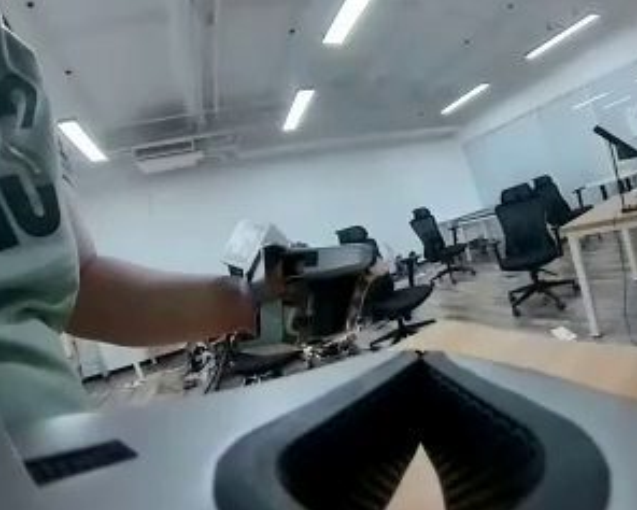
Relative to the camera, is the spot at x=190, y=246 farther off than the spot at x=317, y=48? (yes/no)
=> yes
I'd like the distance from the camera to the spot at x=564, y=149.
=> I'd estimate 3.98 metres.
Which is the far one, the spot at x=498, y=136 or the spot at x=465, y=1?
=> The farther one is the spot at x=498, y=136.
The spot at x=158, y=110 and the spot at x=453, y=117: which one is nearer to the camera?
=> Looks like the spot at x=158, y=110.
